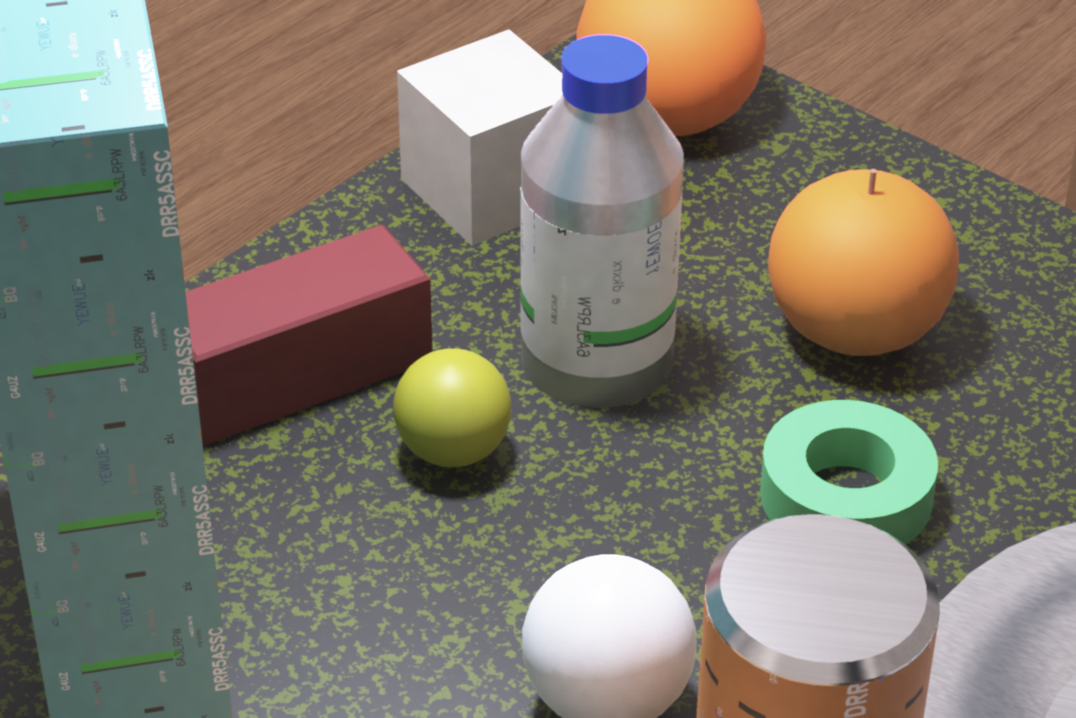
I need to know which is nearer the camera, the block at [306, 330] or the ball at [609, 640].
Answer:
Closer: the ball
How long would a straight line from the ball at [609, 640] to point [193, 348] be?
Answer:
Somewhere around 20.8 cm.
depth of the bottle at [600, 233]
Answer:
It's about 90.4 cm away.
So how far away from us is point [262, 2] in this picture?
Answer:
283.1 cm from the camera.
Give me the depth of point [555, 197].
Answer:
Around 90.0 cm.
